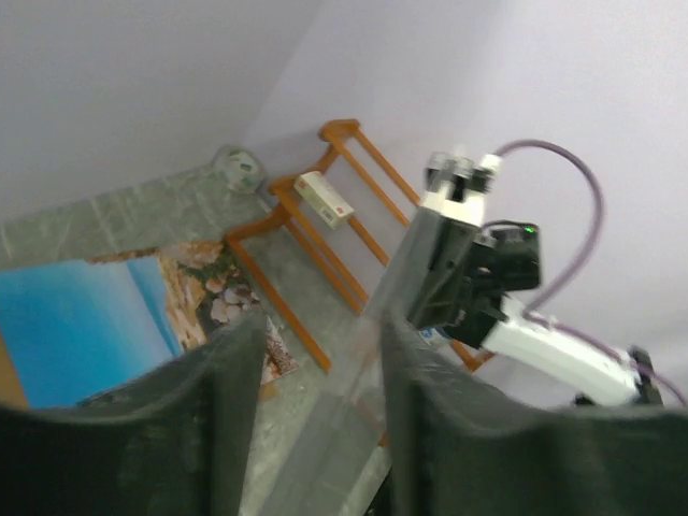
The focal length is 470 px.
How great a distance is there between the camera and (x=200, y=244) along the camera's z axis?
874mm

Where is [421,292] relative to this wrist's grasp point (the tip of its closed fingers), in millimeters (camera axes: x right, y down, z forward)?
(83, 16, 303)

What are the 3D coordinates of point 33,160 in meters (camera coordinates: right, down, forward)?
(-0.441, -0.138, 0.652)

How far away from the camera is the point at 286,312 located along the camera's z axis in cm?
87.8

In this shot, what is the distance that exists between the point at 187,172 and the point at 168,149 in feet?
0.333

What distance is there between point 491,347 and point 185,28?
61.4cm

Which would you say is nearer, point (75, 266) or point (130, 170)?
point (75, 266)

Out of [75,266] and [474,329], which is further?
[75,266]

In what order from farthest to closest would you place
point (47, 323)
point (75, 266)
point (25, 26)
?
point (75, 266)
point (47, 323)
point (25, 26)

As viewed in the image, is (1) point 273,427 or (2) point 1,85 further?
(1) point 273,427

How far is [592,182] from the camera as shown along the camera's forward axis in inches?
29.83

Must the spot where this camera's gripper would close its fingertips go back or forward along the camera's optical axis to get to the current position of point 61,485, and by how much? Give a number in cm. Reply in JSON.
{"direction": "back", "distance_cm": 9.0}

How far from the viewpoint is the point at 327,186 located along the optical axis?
2.948 feet

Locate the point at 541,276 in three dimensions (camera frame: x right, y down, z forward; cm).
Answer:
(21.0, 2.0, 49.5)

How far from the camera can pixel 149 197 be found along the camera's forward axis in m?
0.881

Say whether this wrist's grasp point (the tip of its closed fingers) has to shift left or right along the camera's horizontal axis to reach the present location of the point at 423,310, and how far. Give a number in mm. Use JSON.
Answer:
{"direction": "right", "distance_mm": 84}

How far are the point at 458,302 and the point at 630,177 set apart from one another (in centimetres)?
45.8

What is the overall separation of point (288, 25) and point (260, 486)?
0.790 m

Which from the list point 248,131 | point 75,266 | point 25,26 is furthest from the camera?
point 248,131

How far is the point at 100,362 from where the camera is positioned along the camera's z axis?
64.1cm

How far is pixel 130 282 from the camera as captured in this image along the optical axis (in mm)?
746

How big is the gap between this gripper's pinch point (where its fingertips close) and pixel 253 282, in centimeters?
76.3

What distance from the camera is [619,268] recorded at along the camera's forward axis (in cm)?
79.1

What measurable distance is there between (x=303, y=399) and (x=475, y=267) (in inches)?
17.77

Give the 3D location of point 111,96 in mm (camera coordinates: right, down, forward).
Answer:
(-338, -235, 669)

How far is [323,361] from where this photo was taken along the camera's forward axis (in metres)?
0.862

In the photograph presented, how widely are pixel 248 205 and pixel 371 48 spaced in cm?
41.4
